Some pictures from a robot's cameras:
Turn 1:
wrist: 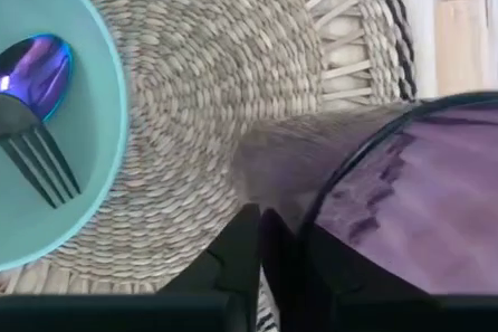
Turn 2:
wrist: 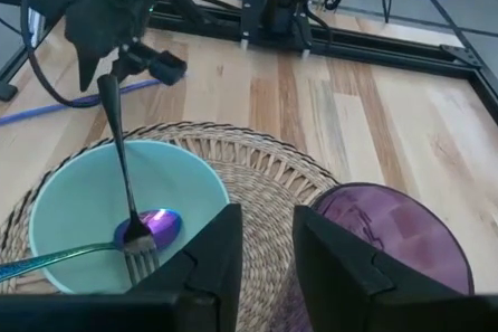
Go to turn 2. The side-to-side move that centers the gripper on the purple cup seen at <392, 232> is 0.086 m right.
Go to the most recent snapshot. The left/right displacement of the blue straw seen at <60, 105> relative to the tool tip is 0.233 m left.
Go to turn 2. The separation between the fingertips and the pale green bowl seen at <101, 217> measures 0.248 m.
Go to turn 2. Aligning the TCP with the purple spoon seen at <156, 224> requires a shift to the left.
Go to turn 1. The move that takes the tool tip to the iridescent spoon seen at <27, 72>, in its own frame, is 0.124 m left, 0.031 m up and 0.105 m forward.
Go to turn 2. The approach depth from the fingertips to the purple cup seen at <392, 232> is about 0.091 m.
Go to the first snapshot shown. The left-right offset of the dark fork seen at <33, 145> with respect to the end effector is 0.123 m left.
